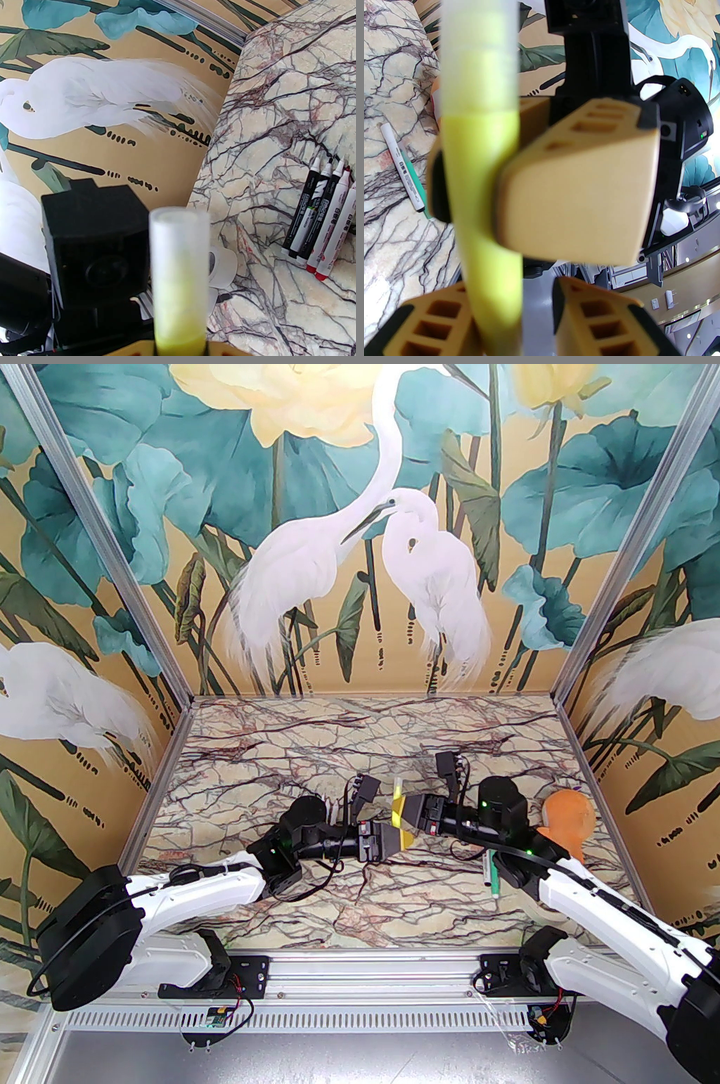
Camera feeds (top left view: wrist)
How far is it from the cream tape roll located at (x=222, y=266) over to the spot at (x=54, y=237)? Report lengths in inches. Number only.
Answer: 15.2
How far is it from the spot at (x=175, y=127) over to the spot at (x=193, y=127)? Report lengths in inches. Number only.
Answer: 2.0
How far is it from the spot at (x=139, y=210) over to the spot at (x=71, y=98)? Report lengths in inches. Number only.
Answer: 25.2
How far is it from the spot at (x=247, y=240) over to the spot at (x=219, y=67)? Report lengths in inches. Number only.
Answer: 20.7
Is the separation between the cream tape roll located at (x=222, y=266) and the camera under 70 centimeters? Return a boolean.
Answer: True
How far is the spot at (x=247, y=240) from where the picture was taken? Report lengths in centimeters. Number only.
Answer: 46.4
